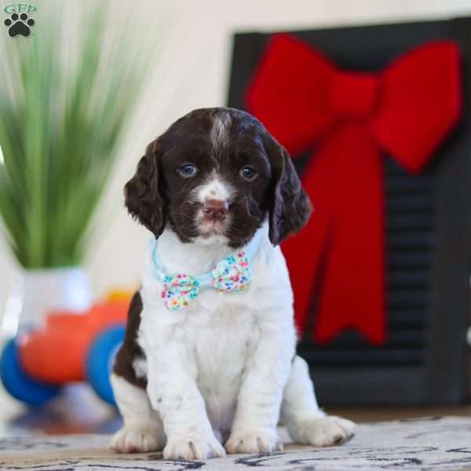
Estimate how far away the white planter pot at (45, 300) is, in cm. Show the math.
Edges: (1, 325), (91, 292)
Physical size: about 39.4 cm
Size in the image = sqrt((91 - 1)^2 + (325 - 292)^2) = 96 px
Focal length: about 1020 px
Depth = focal length * physical size / size in the image = 1020 * 39.4 / 96 = 418.6 cm
